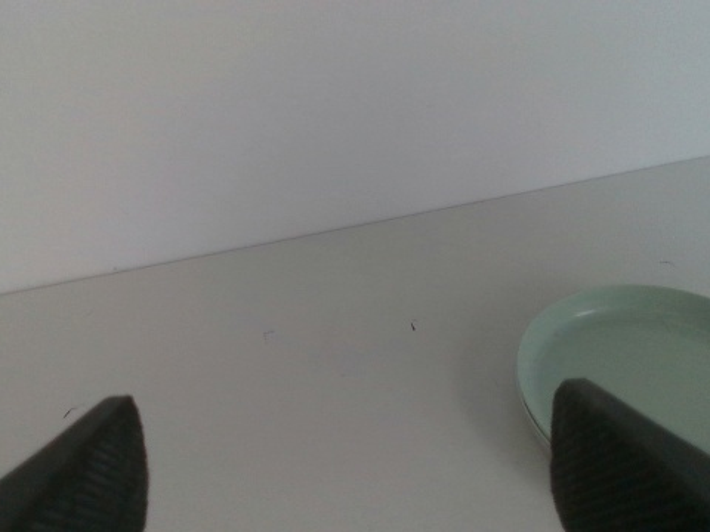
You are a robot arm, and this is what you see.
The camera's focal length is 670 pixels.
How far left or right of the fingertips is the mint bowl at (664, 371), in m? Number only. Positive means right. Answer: 0.240
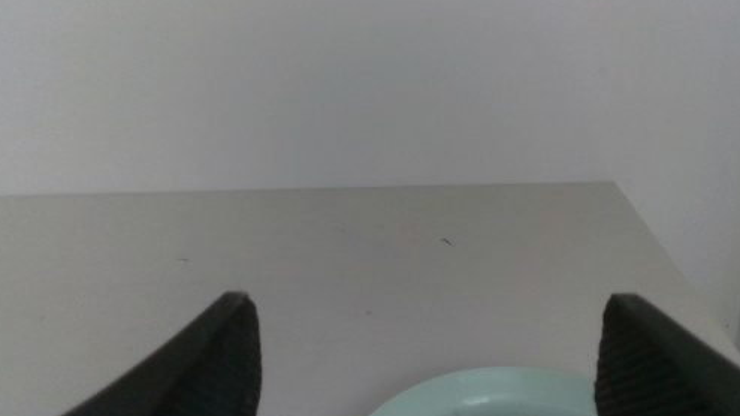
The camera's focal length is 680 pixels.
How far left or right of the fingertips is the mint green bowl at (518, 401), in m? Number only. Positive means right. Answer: 0.058
